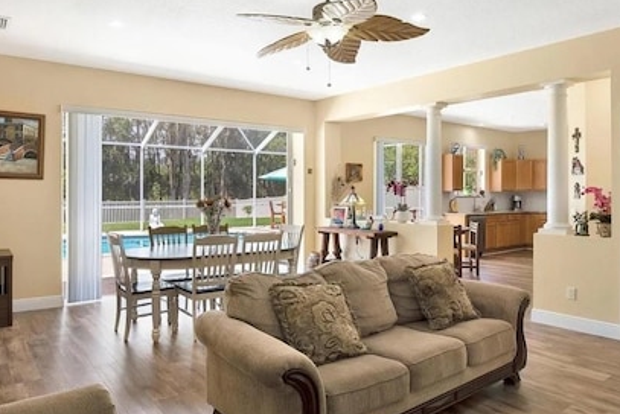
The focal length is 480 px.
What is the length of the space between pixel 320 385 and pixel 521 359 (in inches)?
78.2

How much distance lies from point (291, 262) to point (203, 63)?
2.53 m

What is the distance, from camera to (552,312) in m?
5.03

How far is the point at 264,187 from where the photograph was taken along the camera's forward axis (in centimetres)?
966

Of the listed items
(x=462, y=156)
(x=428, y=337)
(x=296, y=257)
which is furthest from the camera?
(x=462, y=156)

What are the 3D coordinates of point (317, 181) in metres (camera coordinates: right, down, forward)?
(0.11, -0.42, 7.99)

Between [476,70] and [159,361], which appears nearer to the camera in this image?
[159,361]

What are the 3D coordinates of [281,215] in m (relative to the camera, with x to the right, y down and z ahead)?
(-0.56, 0.15, 8.98)

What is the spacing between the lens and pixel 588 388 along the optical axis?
3.45 meters

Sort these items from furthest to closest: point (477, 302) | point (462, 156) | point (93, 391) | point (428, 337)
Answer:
point (462, 156) → point (477, 302) → point (428, 337) → point (93, 391)

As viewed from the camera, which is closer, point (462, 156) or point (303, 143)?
point (303, 143)

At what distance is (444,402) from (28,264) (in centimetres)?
465

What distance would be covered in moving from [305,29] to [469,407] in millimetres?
2863

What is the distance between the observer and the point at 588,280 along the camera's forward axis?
4754 millimetres

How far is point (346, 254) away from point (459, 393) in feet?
15.0

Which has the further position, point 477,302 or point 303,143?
point 303,143

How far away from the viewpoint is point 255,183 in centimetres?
948

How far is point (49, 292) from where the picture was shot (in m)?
5.47

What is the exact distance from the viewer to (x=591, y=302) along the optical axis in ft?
15.5

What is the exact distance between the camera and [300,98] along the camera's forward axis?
25.4 ft

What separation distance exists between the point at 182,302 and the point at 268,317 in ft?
11.2

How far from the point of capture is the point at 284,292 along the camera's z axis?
2.72 m

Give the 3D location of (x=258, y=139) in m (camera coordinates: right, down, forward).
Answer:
(-1.00, -1.29, 9.09)
